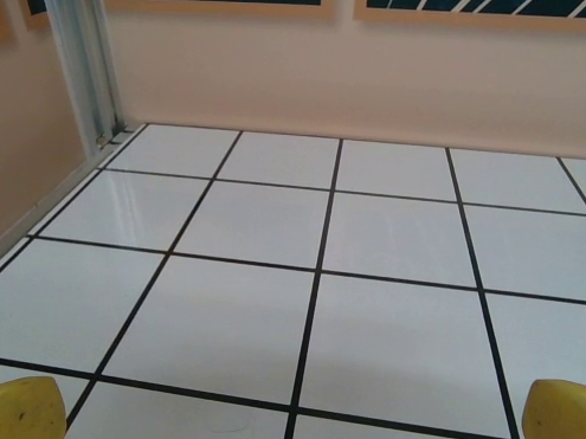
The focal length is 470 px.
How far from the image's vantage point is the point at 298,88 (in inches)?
18.78

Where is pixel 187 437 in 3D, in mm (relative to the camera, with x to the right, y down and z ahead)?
(-47, 96, 203)

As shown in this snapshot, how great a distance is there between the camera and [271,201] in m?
0.365

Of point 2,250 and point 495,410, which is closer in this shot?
point 495,410

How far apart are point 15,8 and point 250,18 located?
201mm

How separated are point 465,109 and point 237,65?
9.08 inches

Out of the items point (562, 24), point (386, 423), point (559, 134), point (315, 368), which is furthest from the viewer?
point (559, 134)

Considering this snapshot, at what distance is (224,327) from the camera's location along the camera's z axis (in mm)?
257

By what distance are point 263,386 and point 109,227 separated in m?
0.176

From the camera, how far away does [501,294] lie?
0.927 ft

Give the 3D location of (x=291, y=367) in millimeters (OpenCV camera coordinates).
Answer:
(-1, 75, 235)

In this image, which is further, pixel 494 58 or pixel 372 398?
pixel 494 58

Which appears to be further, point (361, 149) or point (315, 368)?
point (361, 149)

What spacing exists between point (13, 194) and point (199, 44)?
8.84 inches

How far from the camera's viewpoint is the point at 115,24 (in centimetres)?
47.2

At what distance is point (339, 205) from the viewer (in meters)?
0.362

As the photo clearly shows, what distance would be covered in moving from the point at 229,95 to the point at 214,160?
107mm

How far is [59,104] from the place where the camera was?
0.449 m

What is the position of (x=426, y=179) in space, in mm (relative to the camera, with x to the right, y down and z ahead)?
(113, -34, 397)

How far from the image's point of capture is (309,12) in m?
0.439

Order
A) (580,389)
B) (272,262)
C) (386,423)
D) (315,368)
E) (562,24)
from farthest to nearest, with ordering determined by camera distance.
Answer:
1. (562,24)
2. (272,262)
3. (315,368)
4. (386,423)
5. (580,389)

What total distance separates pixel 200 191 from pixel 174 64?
183mm

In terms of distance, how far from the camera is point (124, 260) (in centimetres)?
30.3
